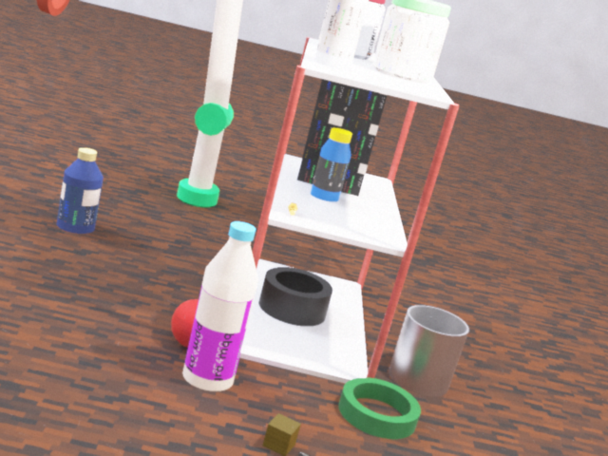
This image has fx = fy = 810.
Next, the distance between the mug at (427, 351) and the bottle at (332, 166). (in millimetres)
288 millimetres or so.
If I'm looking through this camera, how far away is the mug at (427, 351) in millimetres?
Estimated at 1114 millimetres.
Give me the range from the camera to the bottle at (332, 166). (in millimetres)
Maybe 1157 millimetres.
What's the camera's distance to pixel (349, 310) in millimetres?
Somewhere near 1326 millimetres.
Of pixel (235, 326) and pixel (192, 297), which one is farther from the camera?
Pixel (192, 297).
